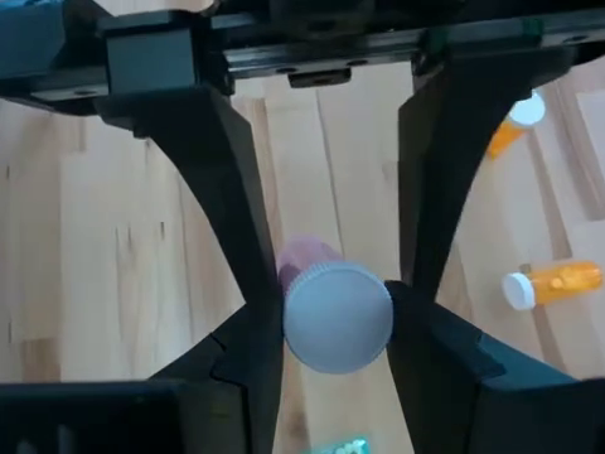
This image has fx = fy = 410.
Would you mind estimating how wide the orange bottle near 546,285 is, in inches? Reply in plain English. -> I'd say 1 inch.
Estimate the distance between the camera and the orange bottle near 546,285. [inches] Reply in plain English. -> The orange bottle near 546,285 sits about 11 inches away.
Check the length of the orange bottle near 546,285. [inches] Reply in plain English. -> That's around 3 inches.
